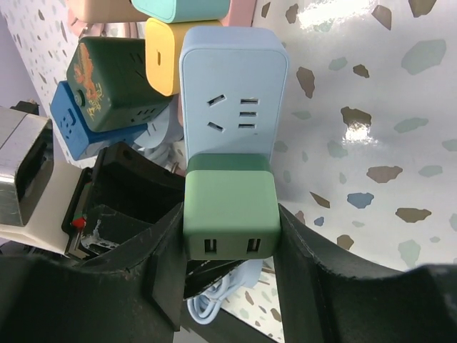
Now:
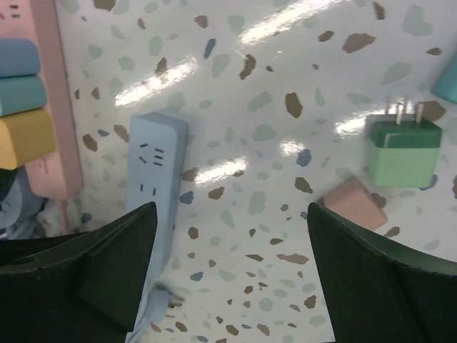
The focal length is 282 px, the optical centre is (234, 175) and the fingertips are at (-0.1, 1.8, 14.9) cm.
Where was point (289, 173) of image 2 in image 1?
out of view
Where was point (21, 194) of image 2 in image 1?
[168, 121]
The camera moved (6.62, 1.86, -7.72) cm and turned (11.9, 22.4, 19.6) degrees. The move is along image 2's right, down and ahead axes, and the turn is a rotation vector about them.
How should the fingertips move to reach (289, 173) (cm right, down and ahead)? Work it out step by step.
Same point in image 1: out of view, so can't triangulate
Depth ~ 24.9 cm
Right of the camera = (x - centre x) * depth / focal length = (289 - 234) * 24.9 / 282 = 4.9 cm
Down from the camera = (y - centre y) * depth / focal length = (173 - 175) * 24.9 / 282 = -0.2 cm
From the fingertips = (right, down, depth) - fingertips = (4.9, -0.2, 24.9) - (-0.1, 1.8, 14.9) = (5.0, -2.0, 10.0) cm
Between the fingers? no
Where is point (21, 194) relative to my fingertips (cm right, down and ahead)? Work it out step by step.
Same point in image 1: (168, 121)
Lens distortion: small
Corrected for the turn = (168, 121) rotated by (-11.9, -22.4, -19.6) degrees = (28, 226)
Disparity in y = 226 - 194 = 32 px
Pixels from centre = 226 - 175 = 51 px
Depth = (focal length * move down - pixels from centre * move ahead) / disparity = (282 * 1.86 - 51 * (-7.72)) / 32 = (524.52 - (-393.72)) / 32 = 918.24 / 32 = 28.7 cm
Right of the camera ~ -22.0 cm
Down from the camera ~ 1.9 cm
From the fingertips = (right, down, depth) - fingertips = (-22.0, 1.9, 28.7) - (-0.1, 1.8, 14.9) = (-21.9, 0.1, 13.8) cm
Between the fingers? no
